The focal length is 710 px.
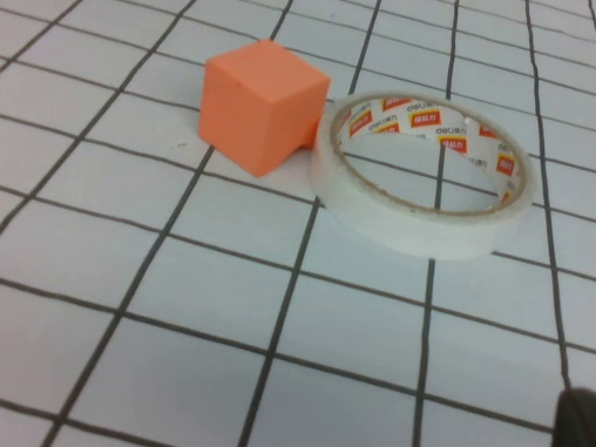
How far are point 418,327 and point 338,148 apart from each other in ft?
0.261

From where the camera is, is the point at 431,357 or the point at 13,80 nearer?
the point at 431,357

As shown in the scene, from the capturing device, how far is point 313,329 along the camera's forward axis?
23.0 cm

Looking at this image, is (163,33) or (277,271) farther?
(163,33)

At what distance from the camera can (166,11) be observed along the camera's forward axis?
37.1 cm

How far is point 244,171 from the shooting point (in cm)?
28.4

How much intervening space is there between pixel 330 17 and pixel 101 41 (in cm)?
13.2

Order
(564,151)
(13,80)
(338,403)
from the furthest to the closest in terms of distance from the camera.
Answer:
(564,151) → (13,80) → (338,403)

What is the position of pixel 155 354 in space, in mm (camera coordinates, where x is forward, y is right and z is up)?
(211, -42, -39)

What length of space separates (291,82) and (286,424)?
0.133 m

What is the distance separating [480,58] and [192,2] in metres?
0.162

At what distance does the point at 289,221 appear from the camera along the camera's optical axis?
26.7 cm

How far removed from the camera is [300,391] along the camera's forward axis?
0.211 meters

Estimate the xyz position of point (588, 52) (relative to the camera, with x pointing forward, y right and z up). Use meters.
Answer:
(0.438, 0.178, 0.105)

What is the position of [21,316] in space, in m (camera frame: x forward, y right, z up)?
(0.212, -0.081, -0.027)

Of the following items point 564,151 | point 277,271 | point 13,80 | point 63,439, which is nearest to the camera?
point 63,439

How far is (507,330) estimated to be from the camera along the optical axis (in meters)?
0.246

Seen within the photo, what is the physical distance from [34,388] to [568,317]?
0.181 m

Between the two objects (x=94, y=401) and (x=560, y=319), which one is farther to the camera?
(x=560, y=319)

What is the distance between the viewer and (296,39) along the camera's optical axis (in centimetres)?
37.7

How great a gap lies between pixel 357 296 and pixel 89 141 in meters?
0.122

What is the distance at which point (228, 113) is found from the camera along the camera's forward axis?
0.277 meters

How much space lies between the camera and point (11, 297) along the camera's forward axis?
21.7 centimetres
